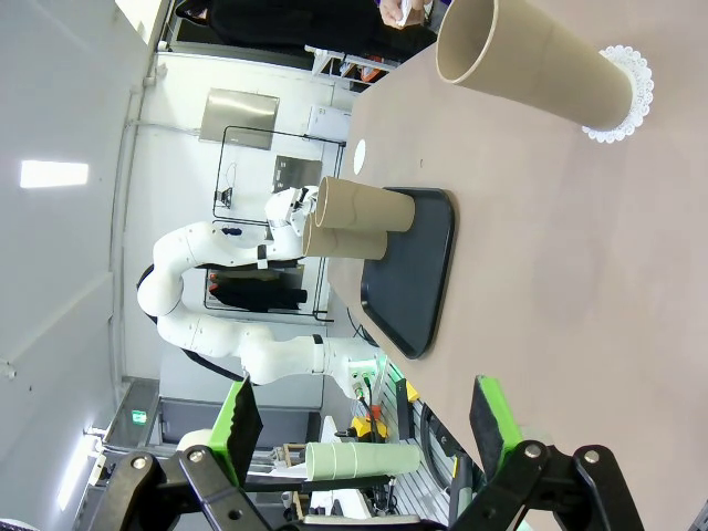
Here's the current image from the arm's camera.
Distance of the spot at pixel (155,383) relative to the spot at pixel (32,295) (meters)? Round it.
I get 2.72 meters.
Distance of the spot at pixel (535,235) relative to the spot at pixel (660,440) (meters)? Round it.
I get 0.24 meters.
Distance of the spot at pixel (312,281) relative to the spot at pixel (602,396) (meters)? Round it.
I get 4.28 meters.
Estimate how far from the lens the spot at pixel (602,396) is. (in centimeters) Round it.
Its depth is about 28 centimeters.
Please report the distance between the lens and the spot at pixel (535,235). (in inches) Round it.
15 inches or so.
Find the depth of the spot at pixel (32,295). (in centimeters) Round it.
Maybe 209 centimeters.
